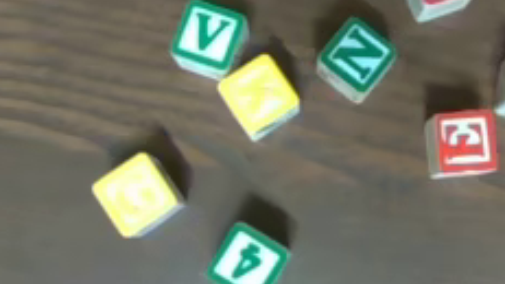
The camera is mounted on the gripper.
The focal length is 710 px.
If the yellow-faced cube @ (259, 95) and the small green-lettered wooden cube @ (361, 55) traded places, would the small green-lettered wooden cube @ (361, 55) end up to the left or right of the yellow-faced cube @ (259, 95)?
left
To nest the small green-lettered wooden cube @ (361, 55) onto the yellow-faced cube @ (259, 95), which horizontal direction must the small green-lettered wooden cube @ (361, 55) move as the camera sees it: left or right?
left
